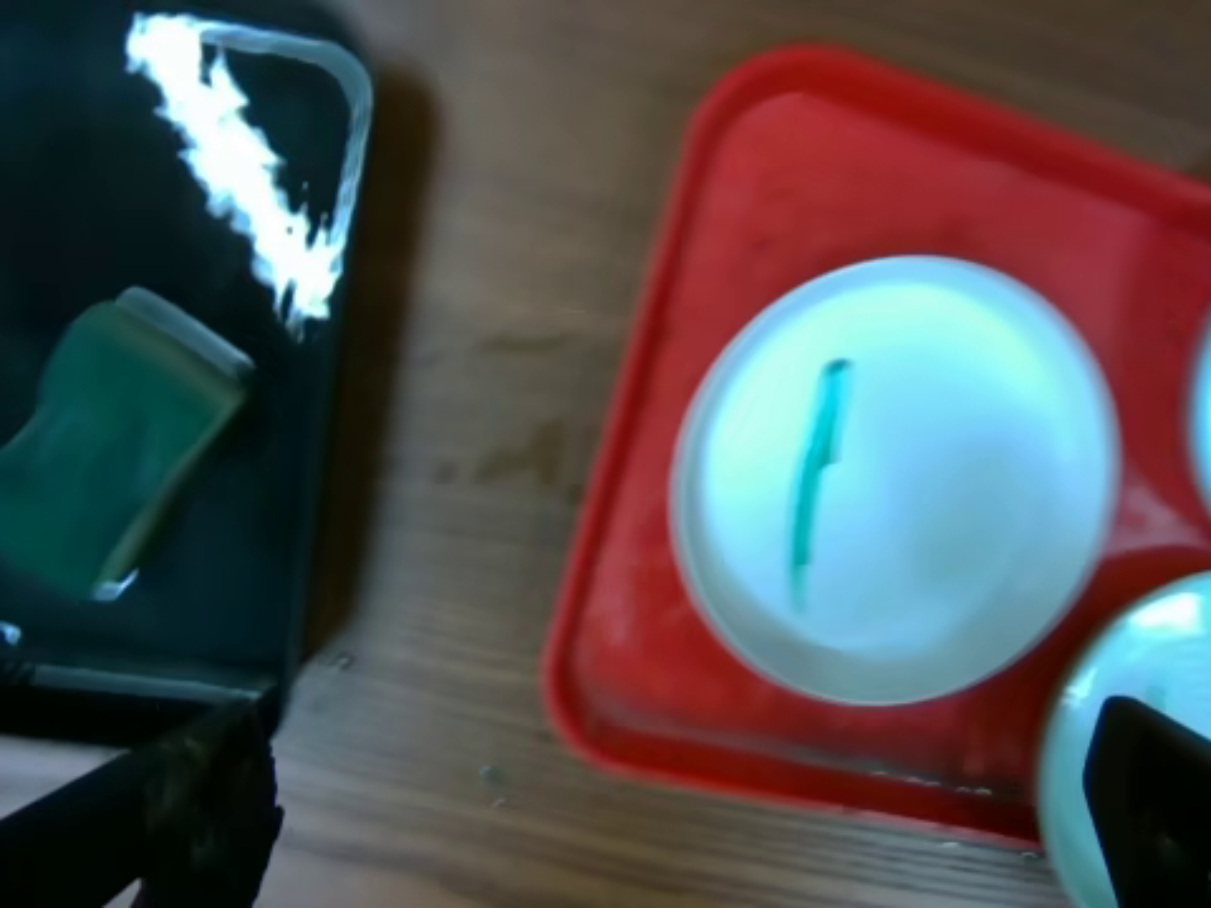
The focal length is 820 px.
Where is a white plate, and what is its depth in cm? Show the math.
Location: (896, 467)
Endpoints: (672, 480), (1116, 480)
Apparent size = 1116 - 672 = 444 px
Physical size ≈ 18.8 cm
Depth = focal length × physical size / apparent size = 820 × 18.8 / 444 = 34.7 cm
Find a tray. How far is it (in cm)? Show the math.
Location: (851, 165)
Endpoints: (839, 808), (1029, 120)
Apparent size = √((1029 - 839)² + (808 - 120)²) = 714 px
Physical size ≈ 30.1 cm
Depth = focal length × physical size / apparent size = 820 × 30.1 / 714 = 34.6 cm
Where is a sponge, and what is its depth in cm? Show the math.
Location: (56, 508)
Endpoints: (18, 569), (188, 315)
Apparent size = √((188 - 18)² + (569 - 315)²) = 306 px
Physical size ≈ 10.6 cm
Depth = focal length × physical size / apparent size = 820 × 10.6 / 306 = 28.4 cm
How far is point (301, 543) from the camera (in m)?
0.322
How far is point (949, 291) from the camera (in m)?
0.325
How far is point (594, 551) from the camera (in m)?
0.336
